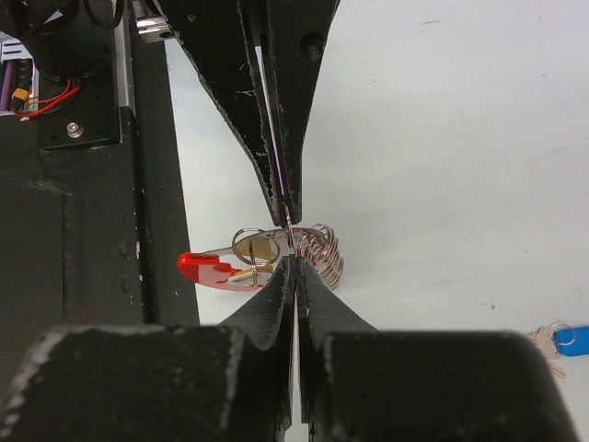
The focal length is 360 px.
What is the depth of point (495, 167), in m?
0.36
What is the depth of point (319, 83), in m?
0.38
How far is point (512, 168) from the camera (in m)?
0.36
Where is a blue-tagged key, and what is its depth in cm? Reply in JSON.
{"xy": [571, 340], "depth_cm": 29.7}
